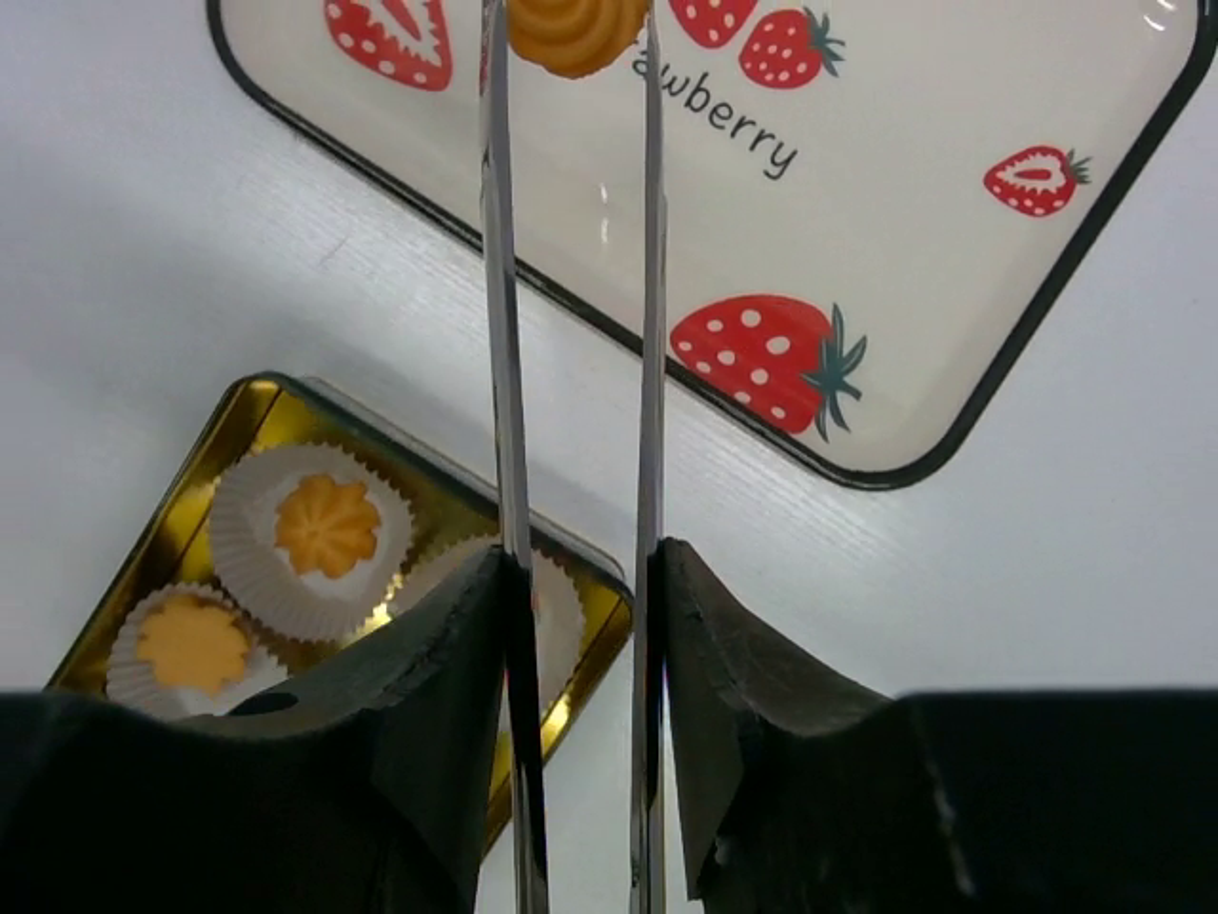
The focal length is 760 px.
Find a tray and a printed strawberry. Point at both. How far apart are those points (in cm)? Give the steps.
Tray: pixel (269, 410), depth: about 27.5 cm
Printed strawberry: pixel (767, 351), depth: about 32.2 cm
Offset in the image plane: about 19.5 cm
Depth offset = 32.2 - 27.5 = 4.7 cm
Straight-line distance = sqrt(offset in the image plane^2 + depth offset^2) = sqrt(19.5^2 + 4.7^2) = 20.1 cm
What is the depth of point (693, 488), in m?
0.33
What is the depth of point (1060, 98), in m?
0.32
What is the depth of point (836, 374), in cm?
32.4
